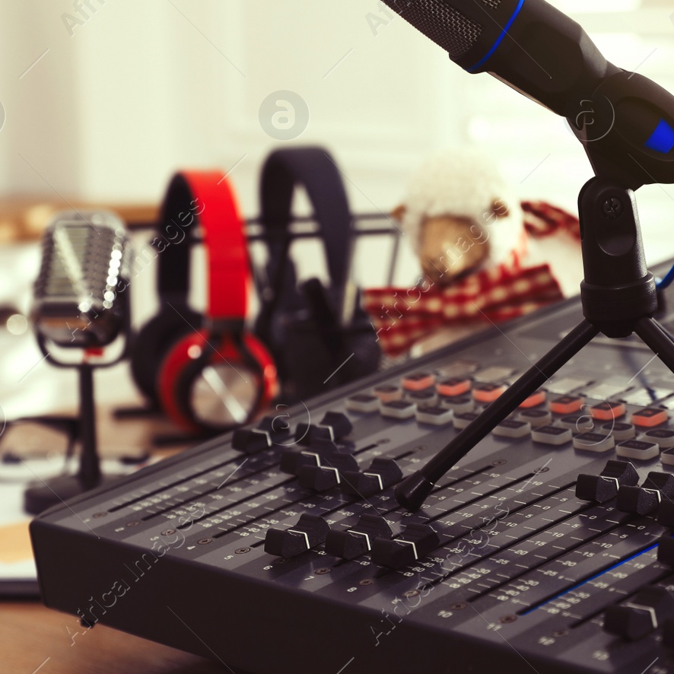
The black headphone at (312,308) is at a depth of 110 centimeters.
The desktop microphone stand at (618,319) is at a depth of 74 centimeters.
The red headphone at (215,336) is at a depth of 109 centimeters.
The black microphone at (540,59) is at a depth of 72 centimeters.
